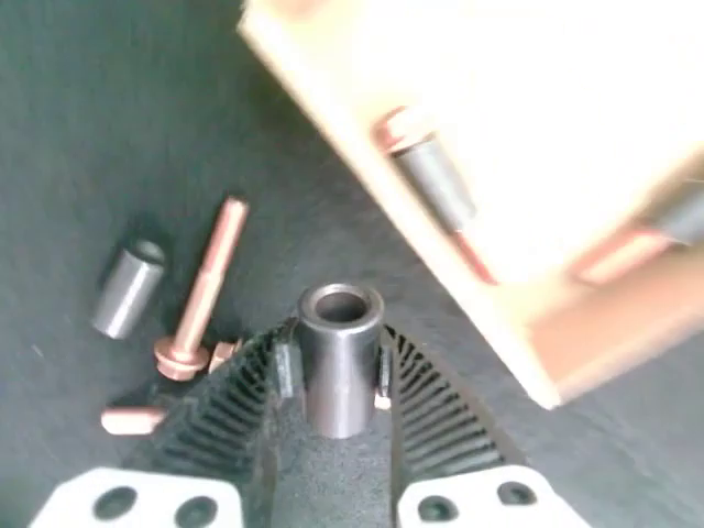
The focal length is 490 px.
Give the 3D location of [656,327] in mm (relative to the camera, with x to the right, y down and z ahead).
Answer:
(100, 21, 170)

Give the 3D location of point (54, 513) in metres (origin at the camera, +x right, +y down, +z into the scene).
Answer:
(-0.044, 0.035, 0.070)

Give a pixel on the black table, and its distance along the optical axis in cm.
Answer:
[99,132], 17.4 cm

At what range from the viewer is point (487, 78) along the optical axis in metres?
0.171

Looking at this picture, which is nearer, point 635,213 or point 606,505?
point 635,213

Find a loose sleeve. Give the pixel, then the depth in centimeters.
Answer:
[127, 287], 18.0 centimeters

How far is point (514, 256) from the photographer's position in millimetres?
201

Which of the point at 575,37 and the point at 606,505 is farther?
the point at 606,505

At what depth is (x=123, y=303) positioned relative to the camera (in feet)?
0.598

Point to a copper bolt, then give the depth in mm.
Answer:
(202, 287), 187 mm

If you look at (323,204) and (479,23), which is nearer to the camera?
(479,23)

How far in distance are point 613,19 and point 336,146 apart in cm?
10.2

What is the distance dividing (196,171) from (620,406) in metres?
0.215

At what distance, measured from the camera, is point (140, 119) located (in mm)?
173

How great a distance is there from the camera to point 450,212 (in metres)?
0.173

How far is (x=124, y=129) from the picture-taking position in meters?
0.174

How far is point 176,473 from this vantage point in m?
0.082

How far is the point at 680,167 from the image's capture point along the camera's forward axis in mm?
188

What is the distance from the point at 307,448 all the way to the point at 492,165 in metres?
0.151

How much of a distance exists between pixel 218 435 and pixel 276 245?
0.111 metres
